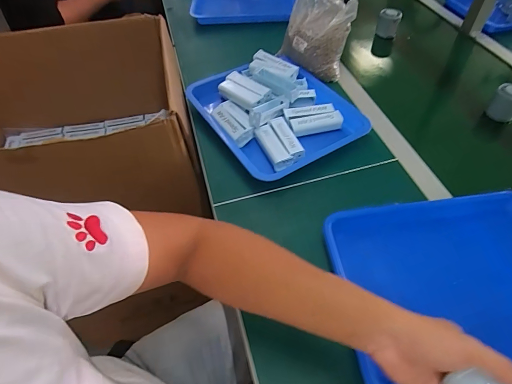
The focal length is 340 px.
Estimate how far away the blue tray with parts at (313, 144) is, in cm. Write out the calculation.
Edges: (202, 118), (368, 119)
Real size ≈ 33.6 cm
Apparent size = √((368 − 202)² + (119 − 118)²) = 166 px
Distance = focal length × real size / apparent size = 340 × 33.6 / 166 = 68.8 cm
